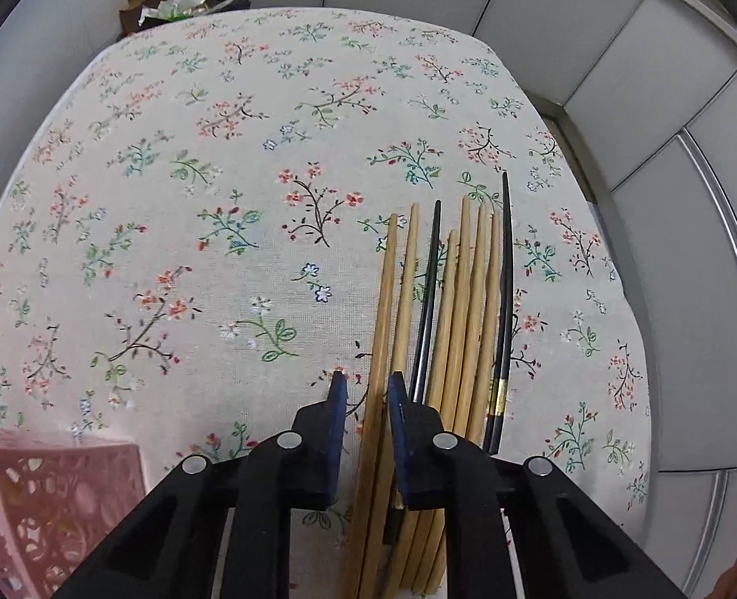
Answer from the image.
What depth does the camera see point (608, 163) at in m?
approx. 0.620 metres
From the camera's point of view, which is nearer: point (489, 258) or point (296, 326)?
point (296, 326)
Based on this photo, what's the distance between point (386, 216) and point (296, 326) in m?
approx. 0.083 metres
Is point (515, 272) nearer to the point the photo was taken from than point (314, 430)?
no
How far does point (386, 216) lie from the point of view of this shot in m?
approx. 0.180 metres
